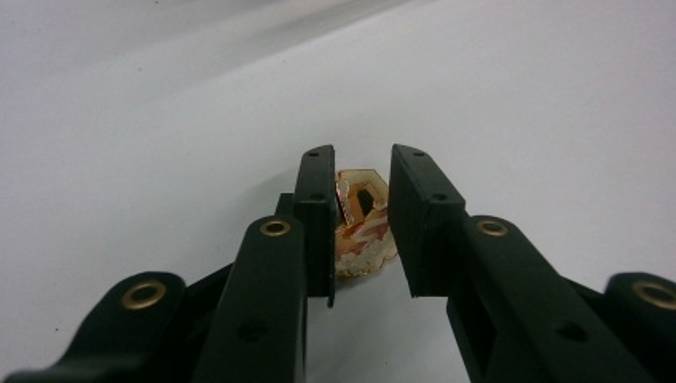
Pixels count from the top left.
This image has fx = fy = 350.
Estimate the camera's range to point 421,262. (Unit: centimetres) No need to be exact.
8 centimetres
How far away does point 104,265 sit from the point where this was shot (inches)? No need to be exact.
4 inches
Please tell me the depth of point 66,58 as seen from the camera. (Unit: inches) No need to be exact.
5 inches
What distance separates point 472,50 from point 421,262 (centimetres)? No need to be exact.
12 centimetres
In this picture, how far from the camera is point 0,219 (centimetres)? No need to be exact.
11 centimetres
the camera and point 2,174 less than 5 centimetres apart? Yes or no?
No
